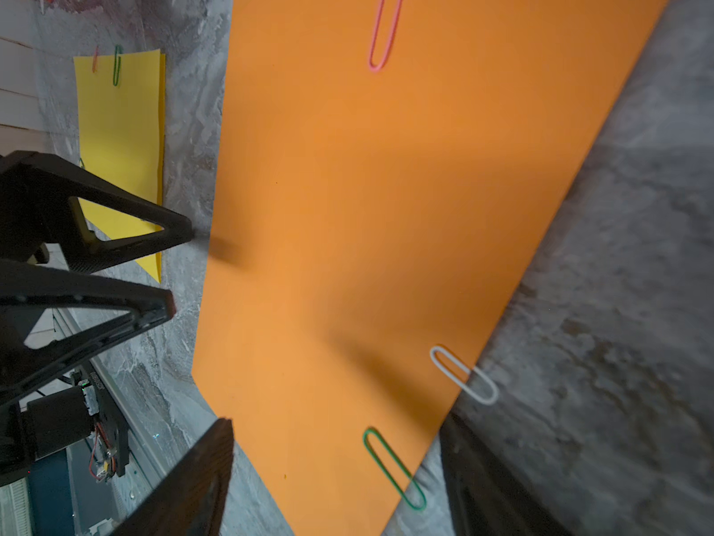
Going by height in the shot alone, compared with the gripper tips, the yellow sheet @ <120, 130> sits higher.
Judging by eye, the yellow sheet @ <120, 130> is 24.6 centimetres from the camera.
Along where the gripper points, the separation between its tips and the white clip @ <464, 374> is 0.6 centimetres.
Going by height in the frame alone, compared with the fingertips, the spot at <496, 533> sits lower.
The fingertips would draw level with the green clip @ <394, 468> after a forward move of 0.6 centimetres.
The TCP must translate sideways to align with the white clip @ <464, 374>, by 3.8 centimetres right.
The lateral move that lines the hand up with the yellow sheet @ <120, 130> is 18.2 centimetres left.
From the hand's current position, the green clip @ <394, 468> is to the right.
